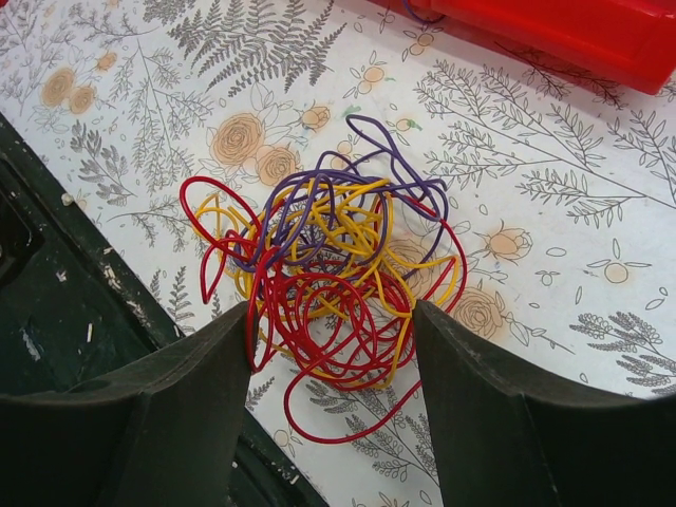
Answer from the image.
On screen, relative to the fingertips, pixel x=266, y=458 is lower.
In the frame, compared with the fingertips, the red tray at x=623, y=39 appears higher.
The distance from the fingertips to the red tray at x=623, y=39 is 16.6 centimetres.
